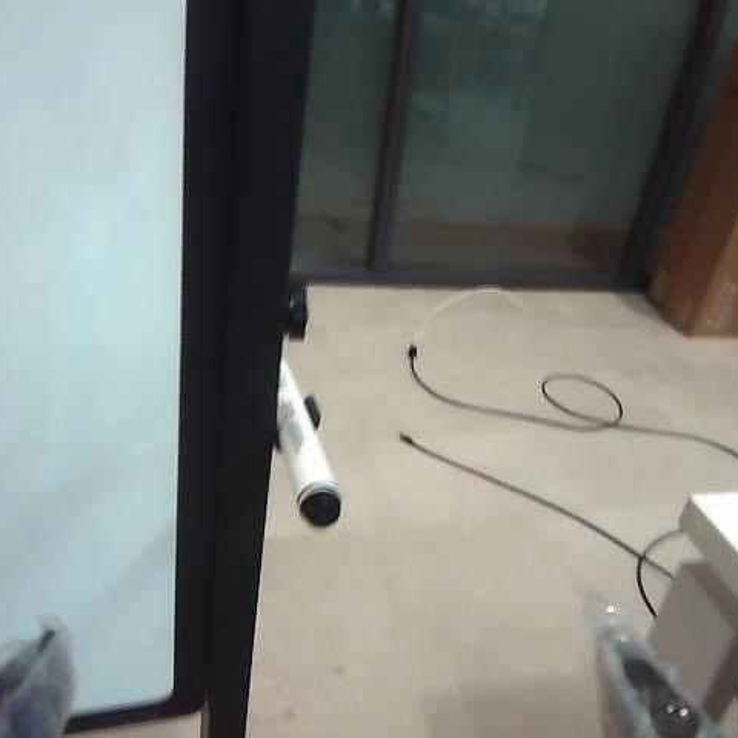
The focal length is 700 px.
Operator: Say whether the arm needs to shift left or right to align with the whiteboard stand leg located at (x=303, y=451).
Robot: Left
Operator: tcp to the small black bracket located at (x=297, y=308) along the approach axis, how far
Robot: 0.18 m
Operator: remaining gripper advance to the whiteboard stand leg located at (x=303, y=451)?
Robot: 0.15 m
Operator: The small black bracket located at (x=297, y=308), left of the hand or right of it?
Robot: Left
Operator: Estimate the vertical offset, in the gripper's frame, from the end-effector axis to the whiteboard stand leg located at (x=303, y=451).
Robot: Down: 0.08 m
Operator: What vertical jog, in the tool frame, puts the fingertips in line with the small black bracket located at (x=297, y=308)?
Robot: Down: 0.04 m
